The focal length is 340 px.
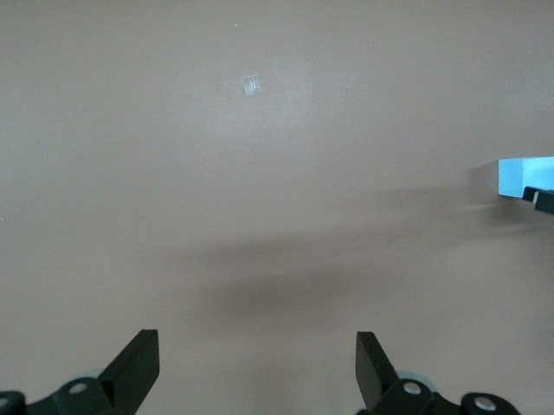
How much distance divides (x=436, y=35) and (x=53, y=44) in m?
0.599

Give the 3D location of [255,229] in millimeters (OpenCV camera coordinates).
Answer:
(-40, 31, 568)

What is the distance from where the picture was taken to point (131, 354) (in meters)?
0.128

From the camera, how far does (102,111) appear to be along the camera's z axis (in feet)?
1.753

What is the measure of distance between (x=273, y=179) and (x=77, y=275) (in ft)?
1.240

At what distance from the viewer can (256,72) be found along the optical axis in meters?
0.528

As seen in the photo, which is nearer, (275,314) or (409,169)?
(409,169)

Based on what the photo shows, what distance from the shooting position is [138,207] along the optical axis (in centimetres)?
56.0

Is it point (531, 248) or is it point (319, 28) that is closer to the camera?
point (319, 28)

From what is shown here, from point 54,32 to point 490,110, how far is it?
700 millimetres

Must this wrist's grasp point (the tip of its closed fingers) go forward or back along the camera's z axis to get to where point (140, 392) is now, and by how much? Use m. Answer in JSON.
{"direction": "back", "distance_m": 0.034}

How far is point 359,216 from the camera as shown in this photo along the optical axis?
0.566 metres

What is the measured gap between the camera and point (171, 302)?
58.7cm

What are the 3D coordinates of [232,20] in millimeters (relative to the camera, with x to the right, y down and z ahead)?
(-73, -296, 515)

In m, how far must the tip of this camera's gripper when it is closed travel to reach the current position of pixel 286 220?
0.405

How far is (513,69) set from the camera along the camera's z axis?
1.742 ft

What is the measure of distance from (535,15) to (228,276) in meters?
0.643

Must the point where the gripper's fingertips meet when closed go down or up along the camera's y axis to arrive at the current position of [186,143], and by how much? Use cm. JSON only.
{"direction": "up", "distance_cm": 17.3}

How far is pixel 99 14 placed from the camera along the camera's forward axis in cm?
51.1

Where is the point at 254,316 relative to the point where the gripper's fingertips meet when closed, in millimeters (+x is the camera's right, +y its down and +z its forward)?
(-34, 125, 429)

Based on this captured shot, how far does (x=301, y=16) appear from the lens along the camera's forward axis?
515 millimetres

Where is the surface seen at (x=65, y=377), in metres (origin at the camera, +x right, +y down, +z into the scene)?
(-0.390, 0.303, 0.605)

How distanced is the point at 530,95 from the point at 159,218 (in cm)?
63.9

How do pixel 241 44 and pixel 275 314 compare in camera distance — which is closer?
pixel 241 44

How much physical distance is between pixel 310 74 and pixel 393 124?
156 mm
